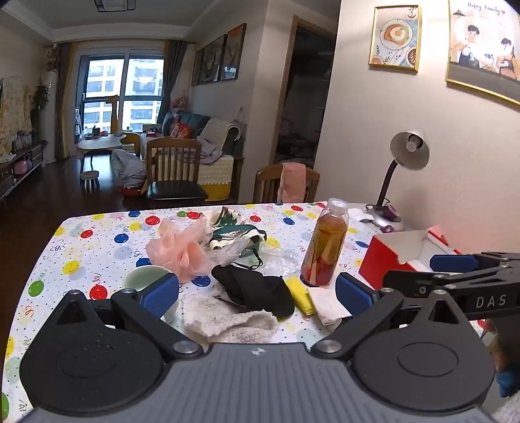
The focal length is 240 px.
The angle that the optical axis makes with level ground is 24 degrees.
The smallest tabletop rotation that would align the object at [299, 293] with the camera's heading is 27 degrees.
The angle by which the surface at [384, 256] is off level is 88 degrees.
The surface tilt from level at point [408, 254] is 86 degrees.
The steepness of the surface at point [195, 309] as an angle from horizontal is 12 degrees.
